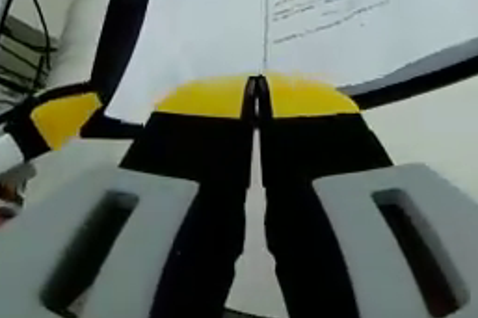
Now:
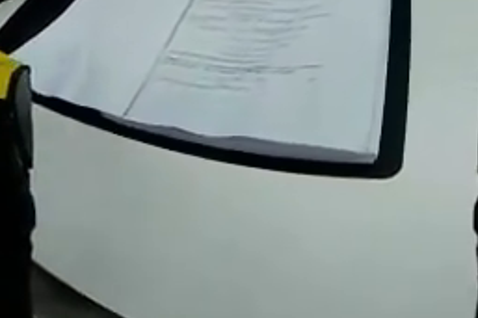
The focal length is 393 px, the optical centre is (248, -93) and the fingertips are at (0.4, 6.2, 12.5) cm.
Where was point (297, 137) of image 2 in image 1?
out of view
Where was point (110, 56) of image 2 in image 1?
[213, 44]
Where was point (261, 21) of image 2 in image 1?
out of view
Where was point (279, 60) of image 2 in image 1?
out of view
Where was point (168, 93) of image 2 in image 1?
[299, 51]
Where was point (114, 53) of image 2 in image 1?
[215, 38]
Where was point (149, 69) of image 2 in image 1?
[263, 37]
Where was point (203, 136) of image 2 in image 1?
[372, 81]
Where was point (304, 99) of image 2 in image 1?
out of view
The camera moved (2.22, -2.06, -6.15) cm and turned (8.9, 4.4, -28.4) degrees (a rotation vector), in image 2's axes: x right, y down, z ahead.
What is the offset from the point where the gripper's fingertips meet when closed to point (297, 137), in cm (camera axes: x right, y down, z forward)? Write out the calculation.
Same point in image 1: out of view, so can't triangulate
Depth ≈ 20.8 cm
Right of the camera ≈ 3.0 cm
Down from the camera ≈ 14.0 cm
From the fingertips = (right, down, depth) − fingertips = (3.0, 14.0, 20.8) − (0.4, 6.2, 12.5) = (2.6, 7.8, 8.3) cm
If I closed now, would that point be between the fingertips? no
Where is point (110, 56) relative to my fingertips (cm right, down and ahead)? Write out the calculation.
Same point in image 1: (213, 44)
Lens distortion: too large to triangulate
Depth ≈ 32.9 cm
Right of the camera ≈ -12.7 cm
Down from the camera ≈ 13.8 cm
From the fingertips = (right, down, depth) − fingertips = (-12.7, 13.8, 32.9) − (0.4, 6.2, 12.5) = (-13.1, 7.6, 20.4) cm
If I closed now, would that point be between the fingertips? no
